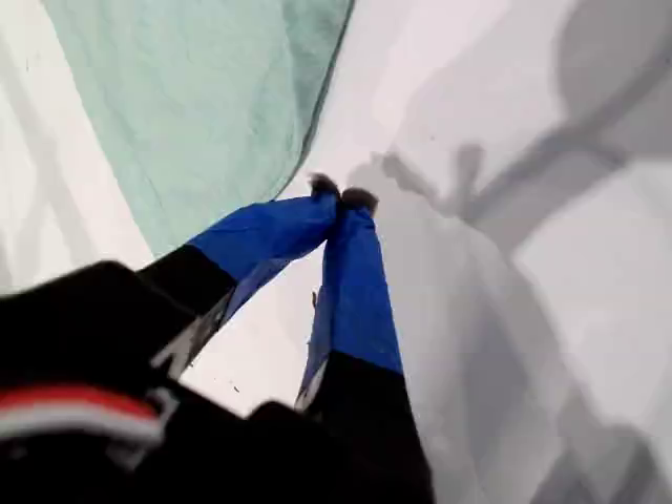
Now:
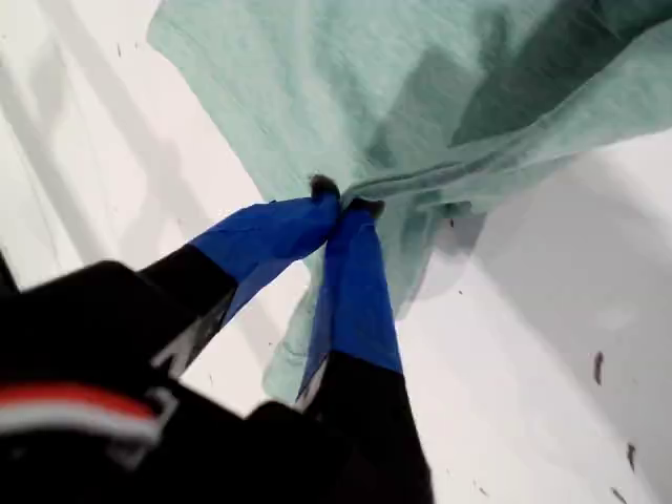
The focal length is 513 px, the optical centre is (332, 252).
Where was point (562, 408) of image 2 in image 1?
[287, 280]
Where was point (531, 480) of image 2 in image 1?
[274, 364]
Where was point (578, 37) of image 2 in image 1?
out of view
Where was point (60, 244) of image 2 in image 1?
out of view
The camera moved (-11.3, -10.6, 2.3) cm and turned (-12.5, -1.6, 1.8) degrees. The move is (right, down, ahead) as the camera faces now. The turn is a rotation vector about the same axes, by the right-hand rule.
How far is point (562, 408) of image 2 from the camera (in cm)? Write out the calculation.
In image 1: (287, 280)
Lens distortion: small
Without the rotation = (287, 280) rotated by (12.5, 1.6, -1.8) degrees = (300, 169)
Disparity in x = 300 - 562 = -262 px
Pixels from centre = 300 - 332 = -32 px
Depth = (focal length * move right - pixels from centre * move ahead) / disparity = (513 * (-11.3) - (-32) * 2.3) / (-262) = (-5796.9 - (-73.6)) / (-262) = -5723.3 / (-262) = 21.8 cm
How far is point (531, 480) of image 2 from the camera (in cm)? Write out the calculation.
In image 1: (274, 364)
Lens distortion: small
Without the rotation = (274, 364) rotated by (12.5, 1.6, -1.8) degrees = (291, 252)
Disparity in x = 291 - 531 = -240 px
Pixels from centre = 291 - 332 = -41 px
Depth = (focal length * move right - pixels from centre * move ahead) / disparity = (513 * (-11.3) - (-41) * 2.3) / (-240) = (-5796.9 - (-94.3)) / (-240) = -5702.6 / (-240) = 23.8 cm
